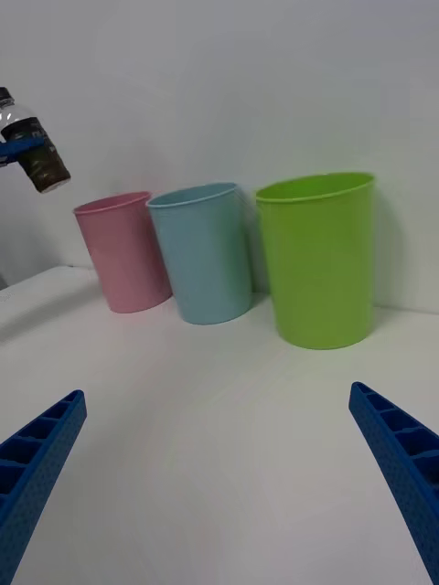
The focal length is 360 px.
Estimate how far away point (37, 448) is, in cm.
12.0
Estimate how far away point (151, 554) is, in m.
0.320
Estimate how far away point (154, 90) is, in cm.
62.8
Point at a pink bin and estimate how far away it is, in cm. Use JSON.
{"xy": [121, 240], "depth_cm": 66.7}
